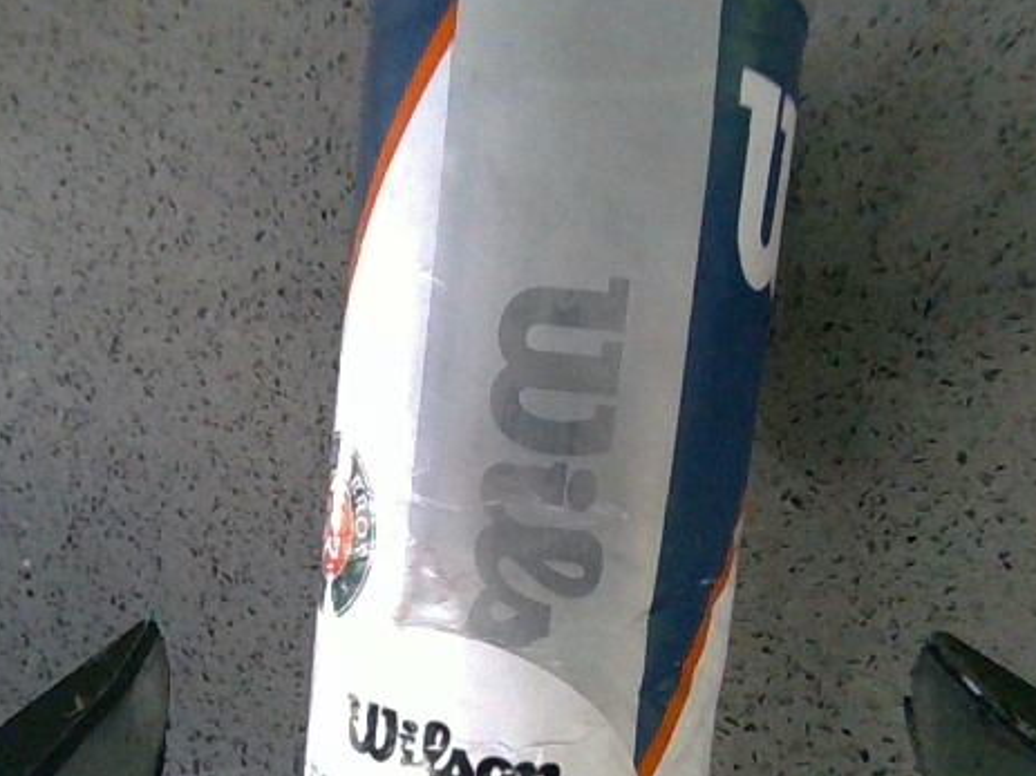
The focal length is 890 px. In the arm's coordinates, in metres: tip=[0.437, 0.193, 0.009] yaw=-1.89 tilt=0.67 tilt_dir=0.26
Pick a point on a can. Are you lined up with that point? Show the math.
Can: at (547, 466)
Going straight down, the gripper lands at: (569, 622)
Offset right in the image ≈ -0.003 m
Offset up in the image ≈ 0.021 m
Image right, in the arm's axes = (cos(yaw), sin(yaw)) = (cos(-1.89), sin(-1.89)) = (-0.314, -0.949)
Image up, in the arm's axes = (-sin(yaw), cos(yaw)) = (0.949, -0.314)
Move = offset right × image right + offset up × image up = -0.003 × (-0.314, -0.949) + 0.021 × (0.949, -0.314) = (0.021, -0.004) m
Target = tip + move = (0.437, 0.193) + (0.021, -0.004) = (0.458, 0.189) m
Length of the move = √(0.021² + (-0.004)²) = 0.021 m
Lined up (within 0.02 m)? 0.021 ≥ 0.02, so no
